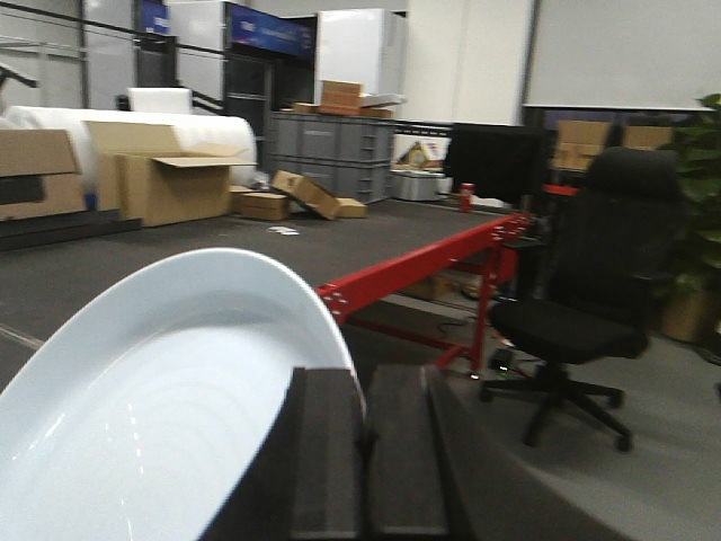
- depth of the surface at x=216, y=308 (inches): 10
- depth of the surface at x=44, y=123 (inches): 70
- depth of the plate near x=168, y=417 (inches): 9
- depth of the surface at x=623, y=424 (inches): 85
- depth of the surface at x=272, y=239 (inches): 75
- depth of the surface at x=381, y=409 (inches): 4
